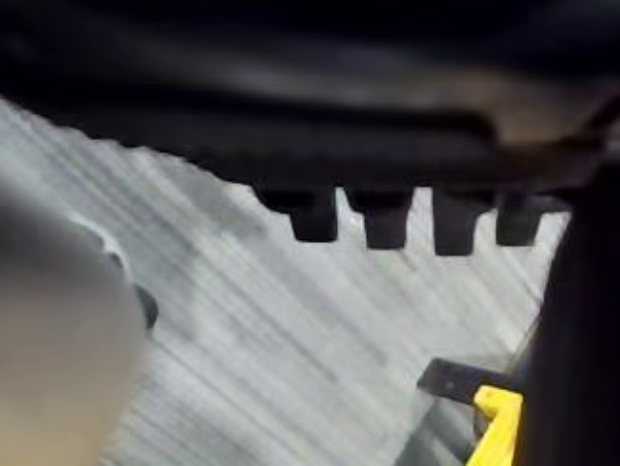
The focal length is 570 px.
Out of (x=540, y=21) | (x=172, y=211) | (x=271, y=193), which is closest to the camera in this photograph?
(x=540, y=21)

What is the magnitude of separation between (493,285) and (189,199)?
47.8cm

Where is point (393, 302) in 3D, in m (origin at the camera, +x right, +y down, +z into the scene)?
(0.117, 0.103, 0.803)

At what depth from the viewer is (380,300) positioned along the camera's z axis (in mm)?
795

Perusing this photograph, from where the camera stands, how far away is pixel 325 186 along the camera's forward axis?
0.09 m

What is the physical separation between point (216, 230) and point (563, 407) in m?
0.66

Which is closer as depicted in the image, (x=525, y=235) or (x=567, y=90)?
(x=567, y=90)

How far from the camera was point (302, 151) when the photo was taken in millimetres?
66

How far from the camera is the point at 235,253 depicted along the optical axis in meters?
0.71

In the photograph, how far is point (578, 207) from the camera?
0.06 m

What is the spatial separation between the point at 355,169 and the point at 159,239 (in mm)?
628

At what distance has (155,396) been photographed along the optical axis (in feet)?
2.20

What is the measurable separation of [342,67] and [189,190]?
2.150 feet

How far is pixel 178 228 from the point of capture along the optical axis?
26.98 inches

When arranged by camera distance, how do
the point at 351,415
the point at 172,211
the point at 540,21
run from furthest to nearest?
1. the point at 351,415
2. the point at 172,211
3. the point at 540,21

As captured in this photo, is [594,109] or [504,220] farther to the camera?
[504,220]

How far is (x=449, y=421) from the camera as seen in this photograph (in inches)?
32.16

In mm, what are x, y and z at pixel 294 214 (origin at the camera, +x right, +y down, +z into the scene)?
(-3, -3, 125)

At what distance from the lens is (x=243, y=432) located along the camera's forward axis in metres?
0.71

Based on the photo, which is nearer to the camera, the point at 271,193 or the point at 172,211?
the point at 271,193

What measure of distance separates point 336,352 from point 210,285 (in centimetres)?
18.8

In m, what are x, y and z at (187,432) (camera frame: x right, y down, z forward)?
(-0.138, 0.232, 0.684)

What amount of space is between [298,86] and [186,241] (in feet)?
2.13
